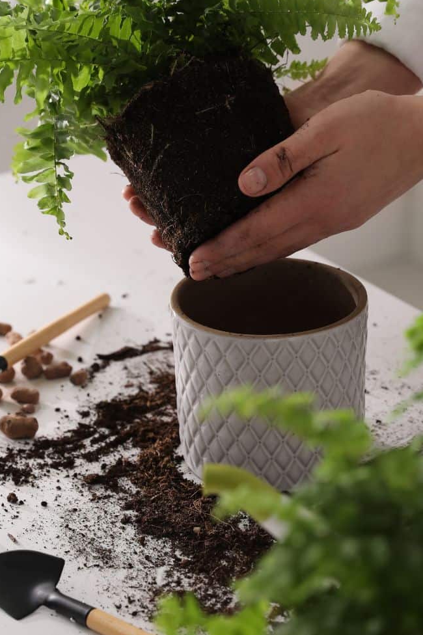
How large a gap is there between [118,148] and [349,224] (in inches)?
8.6

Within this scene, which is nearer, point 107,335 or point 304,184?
point 304,184

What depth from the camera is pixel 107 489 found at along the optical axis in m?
0.93

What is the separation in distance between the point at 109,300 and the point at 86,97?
1.20 ft

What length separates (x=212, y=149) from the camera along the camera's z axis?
2.96 feet

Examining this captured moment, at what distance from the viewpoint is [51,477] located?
946 mm

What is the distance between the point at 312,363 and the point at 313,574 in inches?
18.0

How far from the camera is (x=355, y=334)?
880 millimetres

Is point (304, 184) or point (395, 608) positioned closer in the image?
point (395, 608)

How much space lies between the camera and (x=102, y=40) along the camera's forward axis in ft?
2.81

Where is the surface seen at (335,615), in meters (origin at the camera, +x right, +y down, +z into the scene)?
(0.04, 0.10, 0.39)

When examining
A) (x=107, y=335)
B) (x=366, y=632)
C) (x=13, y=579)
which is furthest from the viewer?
(x=107, y=335)

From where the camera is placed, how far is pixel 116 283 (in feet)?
4.18

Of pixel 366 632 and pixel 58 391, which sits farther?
pixel 58 391

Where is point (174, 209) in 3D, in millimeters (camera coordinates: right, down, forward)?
(-31, -89, 928)

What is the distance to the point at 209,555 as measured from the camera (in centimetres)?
84

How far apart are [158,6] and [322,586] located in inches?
22.6

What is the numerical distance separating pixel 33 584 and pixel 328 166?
0.40 m

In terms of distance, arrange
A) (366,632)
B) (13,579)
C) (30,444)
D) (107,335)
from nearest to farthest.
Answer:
(366,632) < (13,579) < (30,444) < (107,335)

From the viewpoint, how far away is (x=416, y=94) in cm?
116

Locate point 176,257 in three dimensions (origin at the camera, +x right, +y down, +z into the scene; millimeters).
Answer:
(-31, -52, 978)

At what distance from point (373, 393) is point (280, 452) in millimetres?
188

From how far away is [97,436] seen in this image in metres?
1.00
